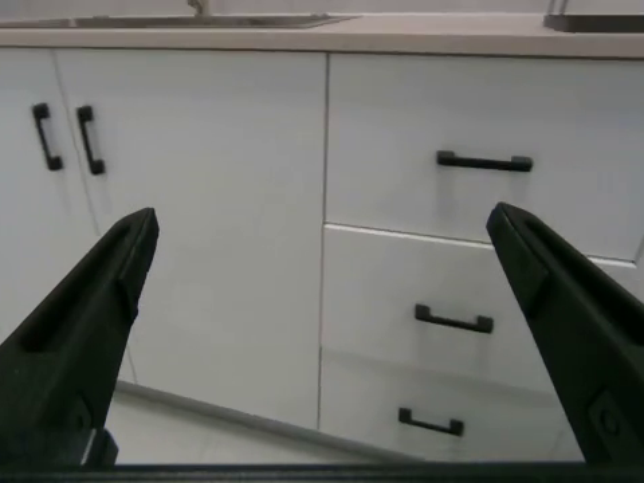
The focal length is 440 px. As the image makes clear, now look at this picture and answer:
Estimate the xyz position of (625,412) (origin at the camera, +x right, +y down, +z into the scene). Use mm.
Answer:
(54, 30, 80)

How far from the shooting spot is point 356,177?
0.569 meters

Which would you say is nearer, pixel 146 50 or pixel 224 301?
pixel 146 50

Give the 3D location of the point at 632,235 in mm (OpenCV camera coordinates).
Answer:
(355, -7, 524)

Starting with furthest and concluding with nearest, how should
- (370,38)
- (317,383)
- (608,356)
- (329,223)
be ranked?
(317,383)
(329,223)
(370,38)
(608,356)

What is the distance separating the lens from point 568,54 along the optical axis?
453 millimetres

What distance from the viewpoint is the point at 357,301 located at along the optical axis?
645 mm

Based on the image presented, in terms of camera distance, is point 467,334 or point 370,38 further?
point 467,334

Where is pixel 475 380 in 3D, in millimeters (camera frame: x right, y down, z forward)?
(228, 208, 666)

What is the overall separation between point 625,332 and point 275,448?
35.44 inches

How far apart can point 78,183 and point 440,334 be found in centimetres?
61.0

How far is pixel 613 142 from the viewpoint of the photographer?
486mm

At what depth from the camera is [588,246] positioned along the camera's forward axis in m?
0.540

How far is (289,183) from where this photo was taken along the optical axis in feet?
1.954

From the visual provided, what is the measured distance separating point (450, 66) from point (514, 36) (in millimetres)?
65

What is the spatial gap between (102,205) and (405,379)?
0.559 meters

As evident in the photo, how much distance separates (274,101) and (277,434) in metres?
0.677

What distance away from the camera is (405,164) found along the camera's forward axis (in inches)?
21.54

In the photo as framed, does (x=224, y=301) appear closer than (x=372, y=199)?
No

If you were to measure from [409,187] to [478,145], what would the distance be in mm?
91

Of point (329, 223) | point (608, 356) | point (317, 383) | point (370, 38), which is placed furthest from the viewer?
point (317, 383)

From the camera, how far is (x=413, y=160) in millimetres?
542

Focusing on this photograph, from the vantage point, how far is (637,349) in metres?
0.081
